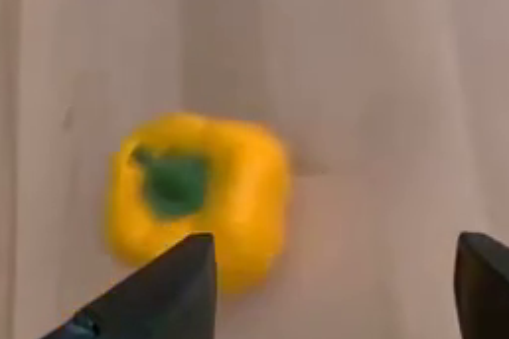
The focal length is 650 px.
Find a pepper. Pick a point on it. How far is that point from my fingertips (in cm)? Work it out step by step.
Where the fingertips would meet: at (344, 272), depth ~ 10.9 cm
Pepper: at (202, 168), depth ~ 25.3 cm
Forward = object depth - fingertip depth = 25.3 - 10.9 = 14.4 cm
Right of the fingertips ~ -4.2 cm
Down from the fingertips ~ -1.6 cm
Straight-line distance = sqrt(forward**2 + right**2 + down**2) = sqrt(14.4**2 + (-4.2)**2 + (-1.6)**2) = 15.1 cm
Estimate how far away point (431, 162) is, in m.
0.311
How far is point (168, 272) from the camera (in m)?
0.088
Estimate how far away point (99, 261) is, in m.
0.325
